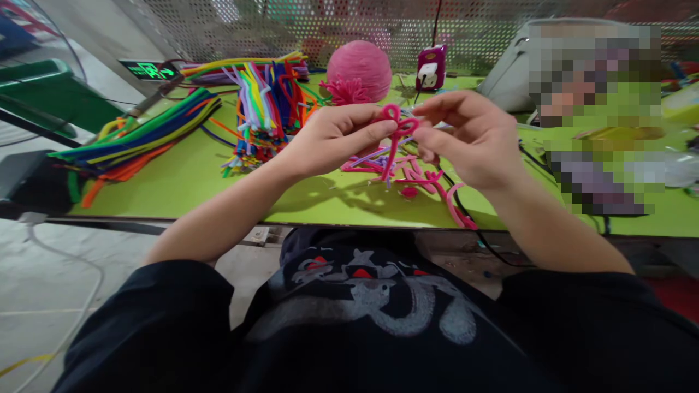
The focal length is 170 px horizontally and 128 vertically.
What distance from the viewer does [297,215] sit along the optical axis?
0.820 ft

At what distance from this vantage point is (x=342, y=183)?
28.4 cm

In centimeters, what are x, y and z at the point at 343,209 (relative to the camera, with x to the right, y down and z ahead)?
(-1.4, 2.3, 25.5)

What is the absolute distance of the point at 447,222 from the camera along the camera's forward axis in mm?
248

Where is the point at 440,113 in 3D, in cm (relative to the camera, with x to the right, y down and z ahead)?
(8.1, -10.3, 15.9)

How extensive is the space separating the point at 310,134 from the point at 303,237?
0.33 meters

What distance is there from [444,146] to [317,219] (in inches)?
7.55

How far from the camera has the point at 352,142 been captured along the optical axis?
15.0cm

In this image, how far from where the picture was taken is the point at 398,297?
18.6 cm

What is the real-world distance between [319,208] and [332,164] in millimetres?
116

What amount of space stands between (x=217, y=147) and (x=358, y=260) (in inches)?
15.52

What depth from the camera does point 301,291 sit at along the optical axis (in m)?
0.19

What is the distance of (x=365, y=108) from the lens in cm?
15.0

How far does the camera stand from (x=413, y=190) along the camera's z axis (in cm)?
26.7

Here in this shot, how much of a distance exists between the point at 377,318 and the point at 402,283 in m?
0.06

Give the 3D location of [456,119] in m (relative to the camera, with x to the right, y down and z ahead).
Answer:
(0.099, -0.099, 0.163)

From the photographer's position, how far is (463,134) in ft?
0.55
